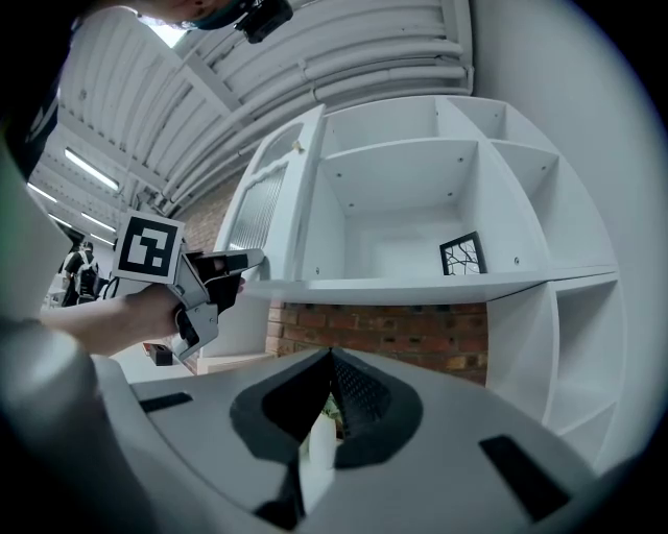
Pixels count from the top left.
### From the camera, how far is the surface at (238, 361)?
35.5 cm.

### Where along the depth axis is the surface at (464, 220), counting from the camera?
37.8 cm.

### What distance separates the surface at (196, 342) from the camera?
13.4 cm.

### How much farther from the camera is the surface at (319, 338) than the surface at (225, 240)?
15.8 cm.

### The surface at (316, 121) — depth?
37.1 cm.

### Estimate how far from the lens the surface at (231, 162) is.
121.1 cm.

